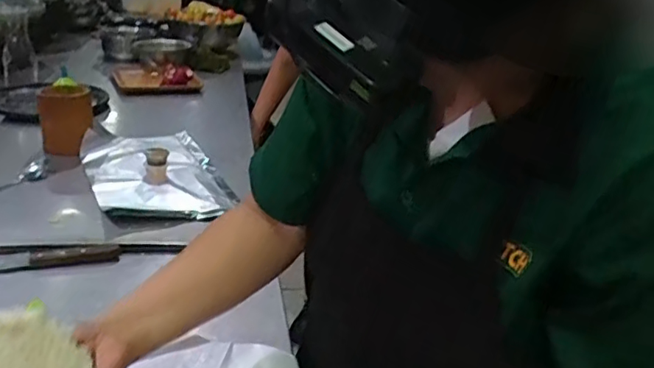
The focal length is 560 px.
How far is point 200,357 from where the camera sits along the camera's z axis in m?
0.714

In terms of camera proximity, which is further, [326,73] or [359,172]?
[359,172]

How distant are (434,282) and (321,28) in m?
0.273

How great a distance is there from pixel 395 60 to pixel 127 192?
0.772 m

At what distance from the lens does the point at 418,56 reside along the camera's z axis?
1.465 feet

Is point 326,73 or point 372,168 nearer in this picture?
point 326,73

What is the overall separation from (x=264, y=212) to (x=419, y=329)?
232 mm

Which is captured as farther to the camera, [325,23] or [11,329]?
[11,329]

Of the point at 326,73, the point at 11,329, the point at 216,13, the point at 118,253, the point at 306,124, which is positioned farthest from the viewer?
the point at 216,13

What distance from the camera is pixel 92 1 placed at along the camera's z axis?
264.4 cm

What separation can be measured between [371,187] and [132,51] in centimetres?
156.3

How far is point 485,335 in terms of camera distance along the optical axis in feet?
1.646

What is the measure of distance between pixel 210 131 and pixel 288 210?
1211 mm

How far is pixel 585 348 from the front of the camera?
1.518 feet

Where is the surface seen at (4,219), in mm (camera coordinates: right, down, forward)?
(-554, 61, 970)

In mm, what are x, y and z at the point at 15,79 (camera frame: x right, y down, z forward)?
(-933, -312, 1689)

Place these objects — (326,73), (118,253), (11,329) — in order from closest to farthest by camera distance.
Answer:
(326,73), (11,329), (118,253)

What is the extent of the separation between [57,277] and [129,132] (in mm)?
1133

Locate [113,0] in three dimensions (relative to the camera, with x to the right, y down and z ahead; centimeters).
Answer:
(-99.5, -85.8, 263.4)

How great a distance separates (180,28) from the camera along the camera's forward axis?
215.3 centimetres

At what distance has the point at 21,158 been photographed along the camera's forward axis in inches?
45.34

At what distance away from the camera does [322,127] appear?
1.918 ft

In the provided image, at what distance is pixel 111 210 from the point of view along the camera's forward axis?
0.970 meters
